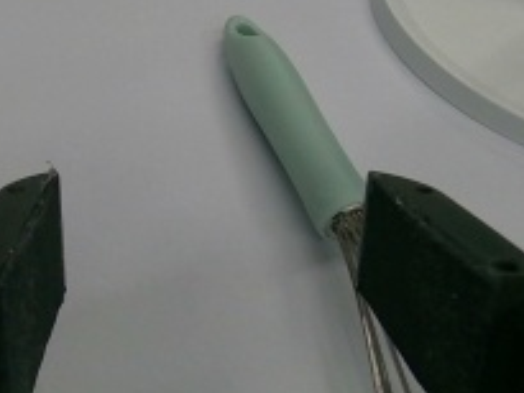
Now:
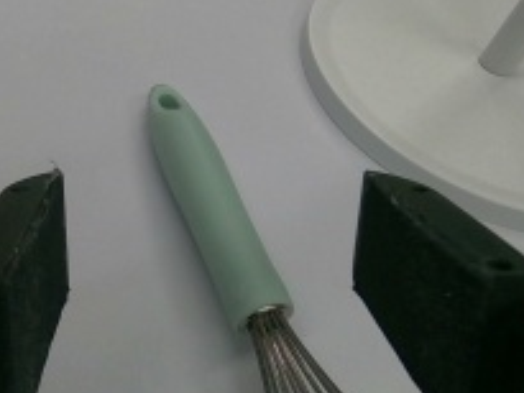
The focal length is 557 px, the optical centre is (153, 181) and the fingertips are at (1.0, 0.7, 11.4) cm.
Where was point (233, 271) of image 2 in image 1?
[316, 174]
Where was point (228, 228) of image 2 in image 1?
[311, 136]
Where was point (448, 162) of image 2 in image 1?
out of view
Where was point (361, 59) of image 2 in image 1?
[433, 7]
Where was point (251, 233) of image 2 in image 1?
[334, 142]
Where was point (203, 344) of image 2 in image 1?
[285, 246]
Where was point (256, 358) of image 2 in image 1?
[343, 261]
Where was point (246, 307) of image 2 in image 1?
[331, 206]
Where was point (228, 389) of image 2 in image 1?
[314, 293]
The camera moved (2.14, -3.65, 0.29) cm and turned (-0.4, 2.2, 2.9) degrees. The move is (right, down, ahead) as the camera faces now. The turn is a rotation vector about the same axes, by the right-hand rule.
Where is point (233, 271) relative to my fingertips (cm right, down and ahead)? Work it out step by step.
Same point in image 1: (316, 174)
Lens distortion: small
Without the rotation = (316, 174) rotated by (0.4, -2.2, -2.9) degrees = (292, 163)
Disparity in y = 163 - 271 = -108 px
Pixels from centre = 163 - 181 = -18 px
Depth = (focal length · move down - pixels from centre · move ahead) / disparity = (557 · (-3.65) - (-18) · 0.29) / (-108) = (-2033.05 - (-5.22)) / (-108) = -2027.83 / (-108) = 18.8 cm
Right of the camera = (x - centre x) · depth / focal length = (233 - 153) · 18.8 / 557 = 2.7 cm
Down from the camera = (y - centre y) · depth / focal length = (271 - 181) · 18.8 / 557 = 3.0 cm
Offset = (right, down, depth) - fingertips = (2.7, 3.0, 18.8) - (1.0, 0.7, 11.4) = (1.7, 2.3, 7.4) cm
If I closed now, would that point be between the fingertips? no
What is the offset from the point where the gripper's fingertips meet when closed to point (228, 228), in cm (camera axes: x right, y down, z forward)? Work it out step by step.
Same point in image 1: (311, 136)
Lens distortion: small
Without the rotation = (311, 136) rotated by (0.4, -2.2, -2.9) degrees = (286, 125)
Disparity in y = 125 - 228 = -103 px
Pixels from centre = 125 - 181 = -56 px
Depth = (focal length · move down - pixels from centre · move ahead) / disparity = (557 · (-3.65) - (-56) · 0.29) / (-103) = (-2033.05 - (-16.24)) / (-103) = -2016.81 / (-103) = 19.6 cm
Right of the camera = (x - centre x) · depth / focal length = (228 - 153) · 19.6 / 557 = 2.6 cm
Down from the camera = (y - centre y) · depth / focal length = (228 - 181) · 19.6 / 557 = 1.7 cm
Offset = (right, down, depth) - fingertips = (2.6, 1.7, 19.6) - (1.0, 0.7, 11.4) = (1.6, 1.0, 8.2) cm
If I closed now, would that point be between the fingertips? no
